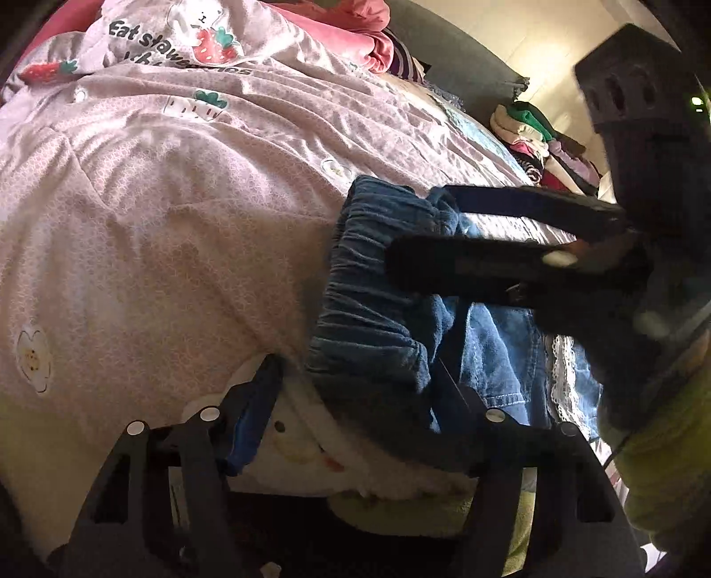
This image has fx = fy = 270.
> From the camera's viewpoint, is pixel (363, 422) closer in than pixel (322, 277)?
yes
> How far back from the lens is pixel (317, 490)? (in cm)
9.9 cm
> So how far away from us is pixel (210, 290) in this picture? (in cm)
10.1 cm
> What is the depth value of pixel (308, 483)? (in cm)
9.8 cm
